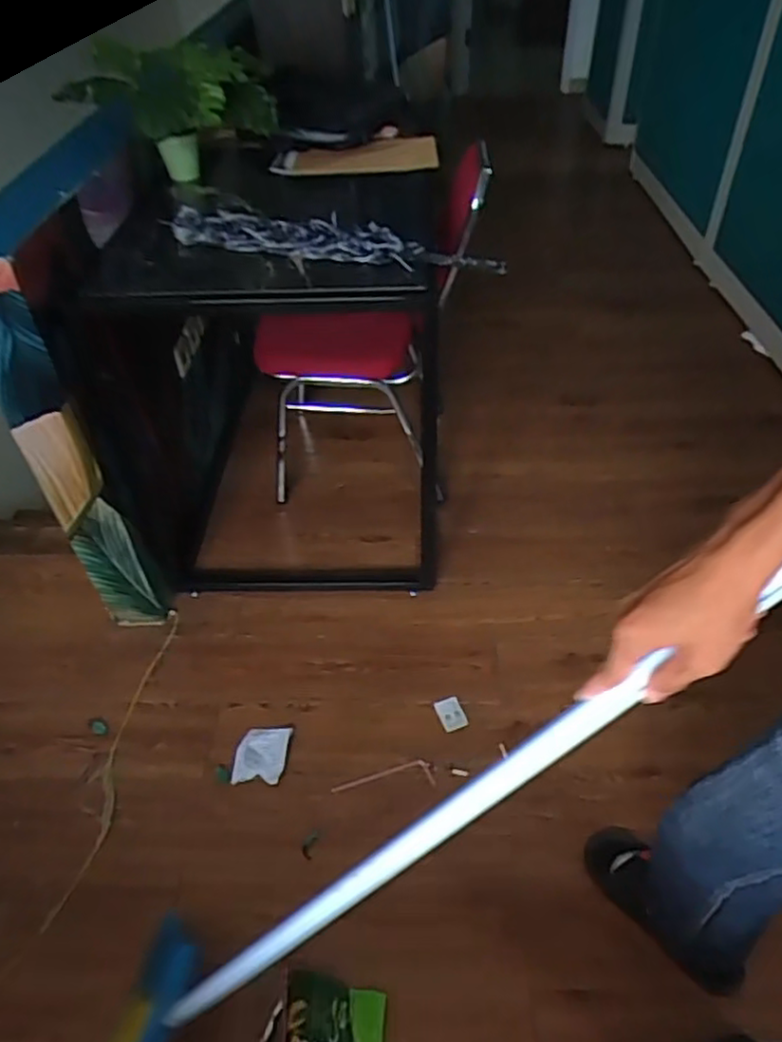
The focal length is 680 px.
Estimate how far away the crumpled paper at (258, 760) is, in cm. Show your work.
Opposite edges: (230, 783), (292, 728)
Physical size ≈ 17.0 cm
Size in the image = √((292 - 230)² + (783 - 728)²) = 83 px
Depth = focal length · physical size / size in the image = 680 · 17.0 / 83 = 139.3 cm
